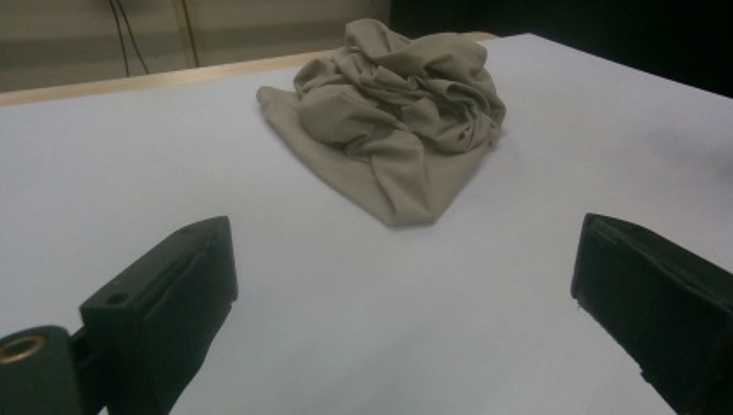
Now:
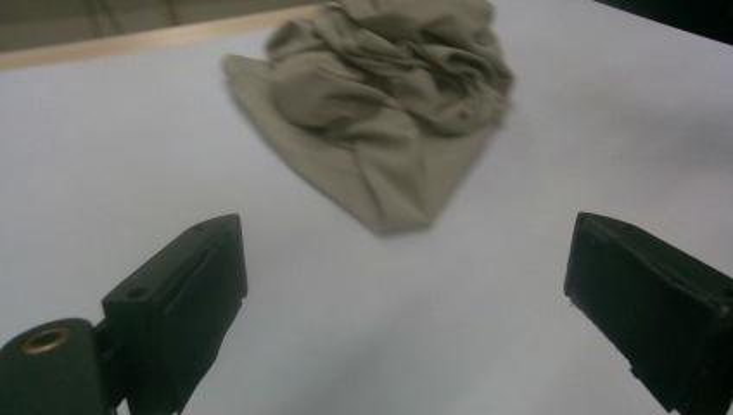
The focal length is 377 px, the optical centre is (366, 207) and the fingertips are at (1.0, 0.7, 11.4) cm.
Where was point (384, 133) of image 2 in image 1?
[394, 148]
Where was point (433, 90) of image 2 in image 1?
[435, 115]
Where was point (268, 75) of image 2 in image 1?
[296, 103]
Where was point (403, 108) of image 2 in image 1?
[411, 130]
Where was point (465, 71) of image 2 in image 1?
[463, 100]
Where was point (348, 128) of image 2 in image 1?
[365, 145]
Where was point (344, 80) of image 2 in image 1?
[362, 104]
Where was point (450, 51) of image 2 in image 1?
[450, 83]
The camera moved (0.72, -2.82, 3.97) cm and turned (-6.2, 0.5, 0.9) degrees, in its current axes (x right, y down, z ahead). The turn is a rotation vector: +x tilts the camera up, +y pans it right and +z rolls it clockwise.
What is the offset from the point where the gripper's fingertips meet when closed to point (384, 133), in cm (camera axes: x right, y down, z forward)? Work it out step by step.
Match in image 1: (394, 148)
Lens distortion: small
Corrected for the turn = (394, 148) rotated by (6.2, -0.5, -0.9) degrees = (390, 105)
Shift in y = 105 - 133 = -28 px
Pixels from centre = 105 - 207 = -102 px
Depth = (focal length × move down - pixels from centre × move ahead) / shift = (377 × (-2.82) - (-102) × 3.97) / (-28) = (-1063.14 - (-404.94)) / (-28) = -658.2 / (-28) = 23.5 cm
Right of the camera = (x - centre x) × depth / focal length = (384 - 366) × 23.5 / 377 = 1.1 cm
Down from the camera = (y - centre y) × depth / focal length = (133 - 207) × 23.5 / 377 = -4.6 cm
From the fingertips = (right, down, depth) - fingertips = (1.1, -4.6, 23.5) - (1.0, 0.7, 11.4) = (0.1, -5.3, 12.1) cm
Between the fingers? no
